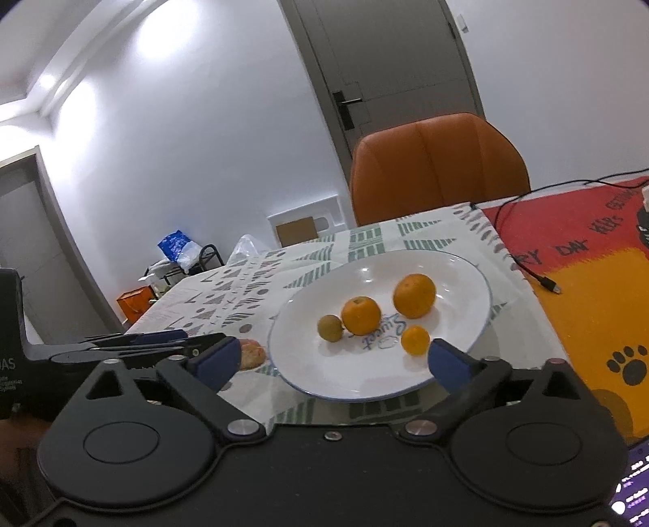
How far away does the greenish-brown fruit near x=330, y=326 sit from the point where this was shot, in cm?
28.5 cm
What is the direct line distance between the spot at pixel x=305, y=152 and the red-orange mat near x=588, y=284, in cm?
164.4 cm
I want to know how far the small orange fruit near x=415, y=340 is from the spot at pixel x=189, y=123. [cm]
198.2 cm
